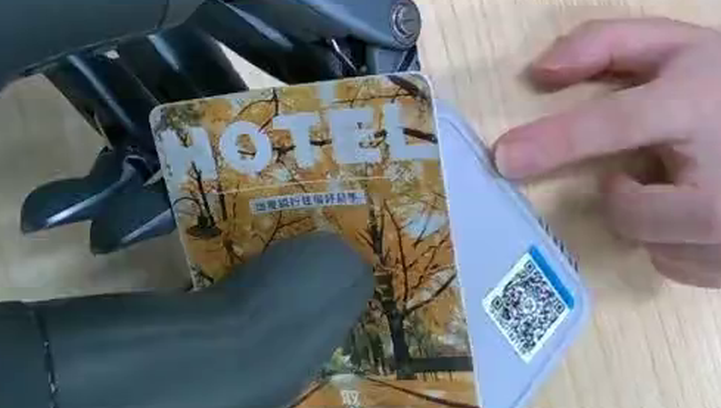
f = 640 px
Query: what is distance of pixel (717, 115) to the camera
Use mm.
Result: 216 millimeters.
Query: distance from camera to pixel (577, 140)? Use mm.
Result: 213 millimeters.
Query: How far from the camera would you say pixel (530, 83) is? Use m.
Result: 0.241 meters.
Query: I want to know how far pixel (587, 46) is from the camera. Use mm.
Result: 233 millimeters.
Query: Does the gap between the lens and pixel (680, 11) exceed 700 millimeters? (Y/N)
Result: N.
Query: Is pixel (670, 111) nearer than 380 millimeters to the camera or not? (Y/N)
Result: Y.
